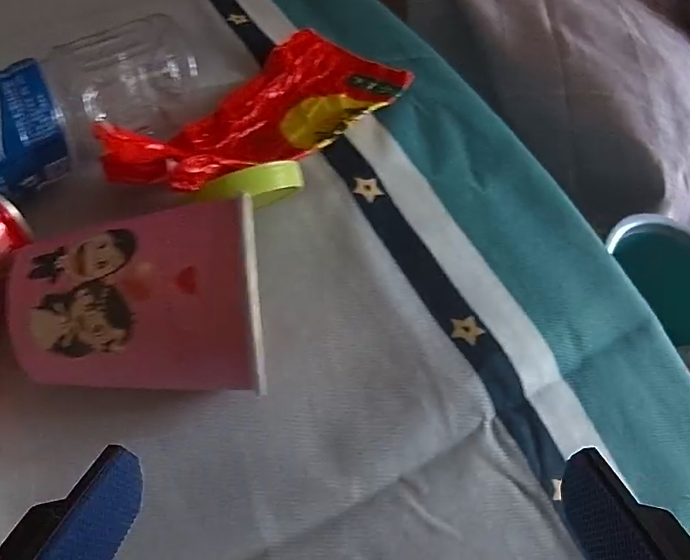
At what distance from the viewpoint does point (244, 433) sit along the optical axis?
194mm

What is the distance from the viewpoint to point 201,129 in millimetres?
266

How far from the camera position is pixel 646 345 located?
26.8 centimetres

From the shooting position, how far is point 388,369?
0.732 ft

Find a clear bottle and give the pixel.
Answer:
(64, 105)

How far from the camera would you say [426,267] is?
257mm

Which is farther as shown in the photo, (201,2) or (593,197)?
(593,197)

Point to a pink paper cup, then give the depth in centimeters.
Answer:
(141, 301), 15.2 centimeters

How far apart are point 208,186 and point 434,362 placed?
12.2 cm

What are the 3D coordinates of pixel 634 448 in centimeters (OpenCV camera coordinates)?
(14.9, 8.5, 23.0)

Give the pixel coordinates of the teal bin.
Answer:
[687, 284]

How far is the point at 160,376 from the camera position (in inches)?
6.36

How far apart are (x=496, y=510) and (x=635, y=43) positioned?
53.8 centimetres

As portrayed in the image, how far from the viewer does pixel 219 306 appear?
0.503 ft

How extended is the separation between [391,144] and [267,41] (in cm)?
12.1

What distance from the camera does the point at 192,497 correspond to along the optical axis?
177 millimetres

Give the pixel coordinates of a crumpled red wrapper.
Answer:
(269, 113)

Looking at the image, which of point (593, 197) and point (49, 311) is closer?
point (49, 311)

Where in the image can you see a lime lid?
[252,177]

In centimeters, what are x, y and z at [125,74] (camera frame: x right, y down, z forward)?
(-9.9, -9.5, 21.2)

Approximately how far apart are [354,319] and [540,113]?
363 millimetres

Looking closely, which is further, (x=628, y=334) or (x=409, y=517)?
(x=628, y=334)
